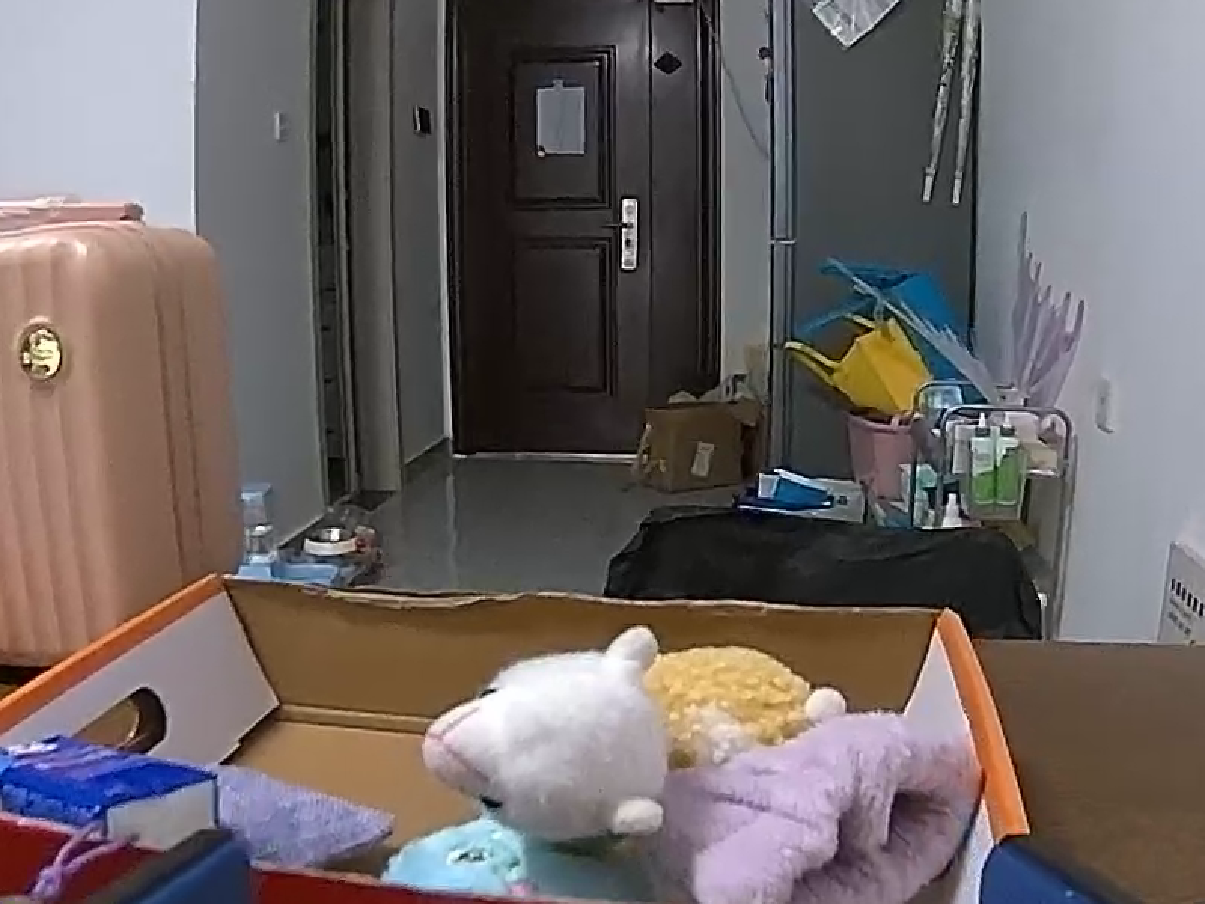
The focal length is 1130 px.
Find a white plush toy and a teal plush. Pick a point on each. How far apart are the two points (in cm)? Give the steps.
White plush toy: pixel (567, 751), depth ≈ 26.8 cm
Teal plush: pixel (469, 859), depth ≈ 32.1 cm
Offset in the image plane ≈ 5.2 cm
Depth offset = 32.1 - 26.8 = 5.3 cm
Total distance = sqrt(offset in the image plane^2 + depth offset^2) = sqrt(5.2^2 + 5.3^2) = 7.4 cm
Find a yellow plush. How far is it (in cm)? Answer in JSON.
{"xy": [732, 690], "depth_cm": 33.7}
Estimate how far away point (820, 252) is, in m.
2.876
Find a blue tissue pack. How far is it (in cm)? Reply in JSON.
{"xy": [77, 791], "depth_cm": 28.5}
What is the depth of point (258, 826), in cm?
34.1
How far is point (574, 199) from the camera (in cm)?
460.5
